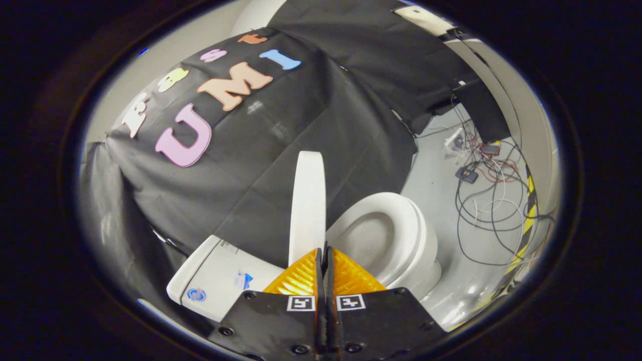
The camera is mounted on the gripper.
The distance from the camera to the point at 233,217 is 0.61 metres.
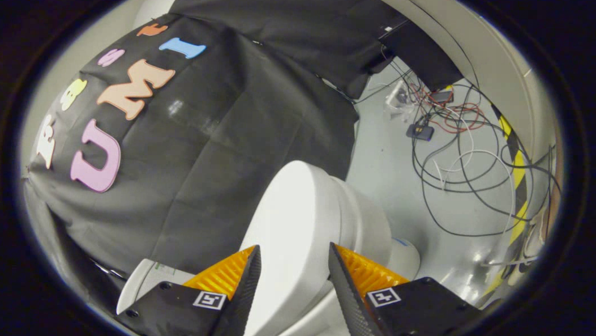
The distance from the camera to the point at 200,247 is 0.57 metres.
